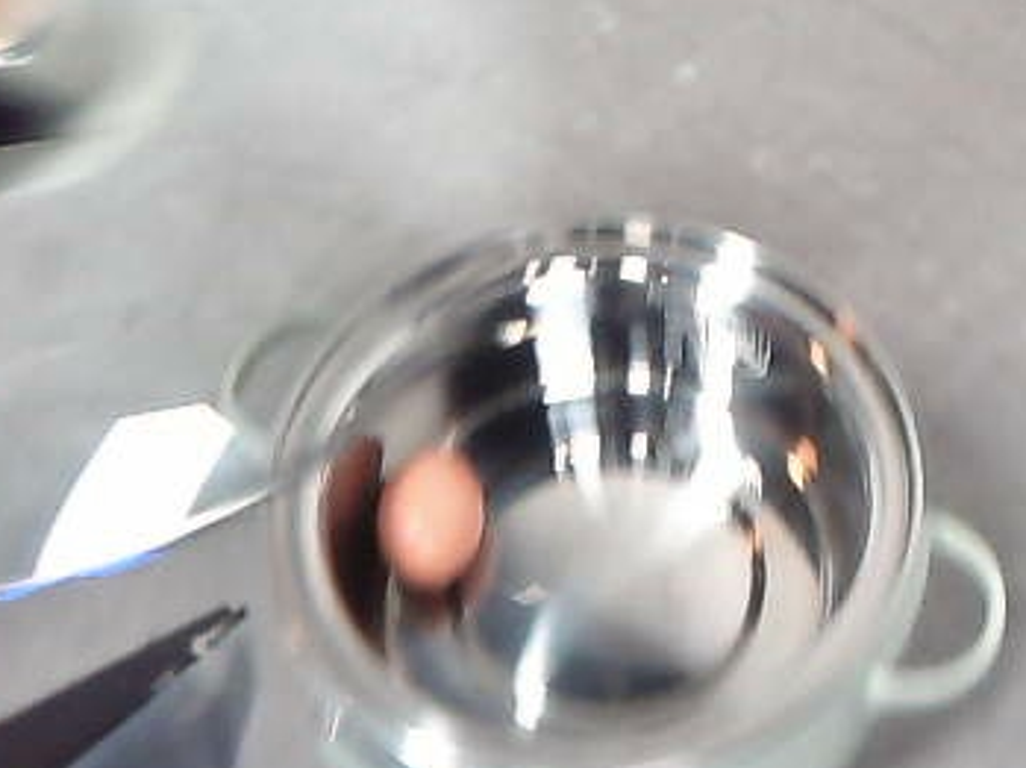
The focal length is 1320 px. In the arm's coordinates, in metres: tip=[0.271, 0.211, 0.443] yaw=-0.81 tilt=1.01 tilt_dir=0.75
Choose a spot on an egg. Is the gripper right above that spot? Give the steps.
Egg: at (430, 516)
Going straight down, the gripper lands: below the image
Offset right in the image ≈ -0.090 m
Offset up in the image ≈ 0.207 m
Image right, in the arm's axes = (cos(yaw), sin(yaw)) = (cos(-0.81), sin(-0.81)) = (0.689, -0.724)
Image up, in the arm's axes = (-sin(yaw), cos(yaw)) = (0.724, 0.689)
Move = offset right × image right + offset up × image up = -0.090 × (0.689, -0.724) + 0.207 × (0.724, 0.689) = (0.088, 0.208) m
Target = tip + move = (0.271, 0.211) + (0.088, 0.208) = (0.359, 0.419) m
Length of the move = √(0.088² + 0.208²) = 0.226 m
Lined up (within 0.02 m)? 0.226 ≥ 0.02, so no
